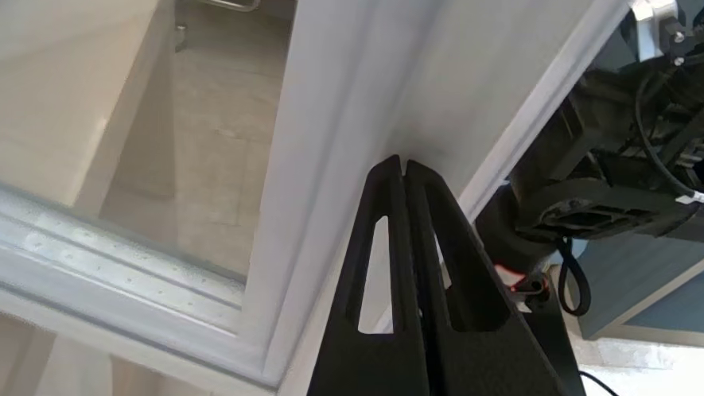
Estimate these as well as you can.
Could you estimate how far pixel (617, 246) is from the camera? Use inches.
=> around 54.6 in
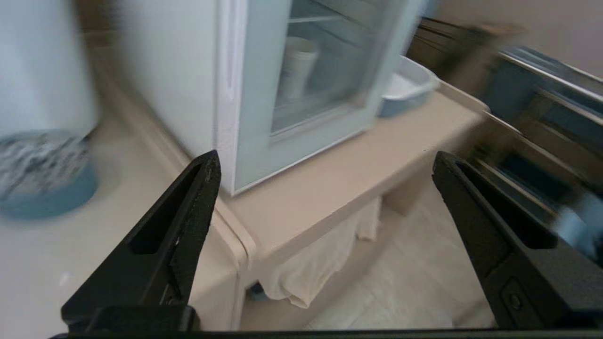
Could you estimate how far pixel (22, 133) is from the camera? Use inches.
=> around 16.3 in
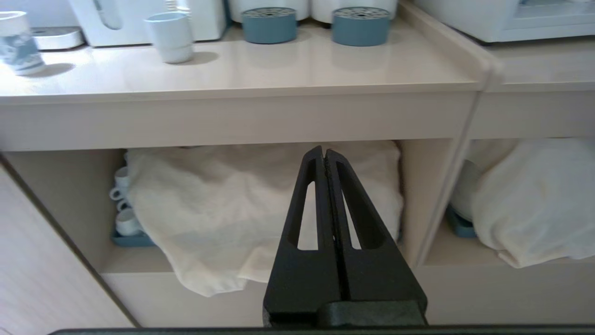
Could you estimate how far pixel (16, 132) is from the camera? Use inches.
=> around 19.9 in
